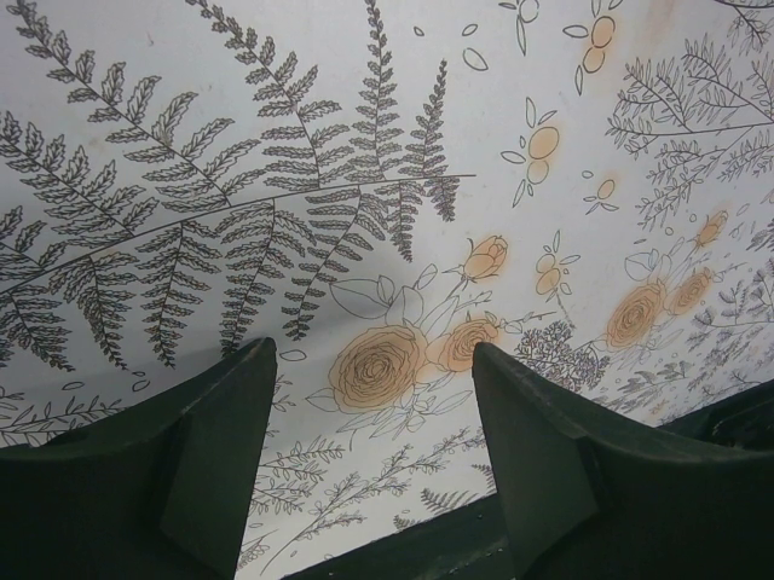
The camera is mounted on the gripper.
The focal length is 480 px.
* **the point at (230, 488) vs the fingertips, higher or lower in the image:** lower
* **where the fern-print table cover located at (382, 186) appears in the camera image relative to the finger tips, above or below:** above
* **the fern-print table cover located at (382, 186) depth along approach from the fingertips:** 3.3 cm
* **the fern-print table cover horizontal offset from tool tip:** right: 0.3 cm
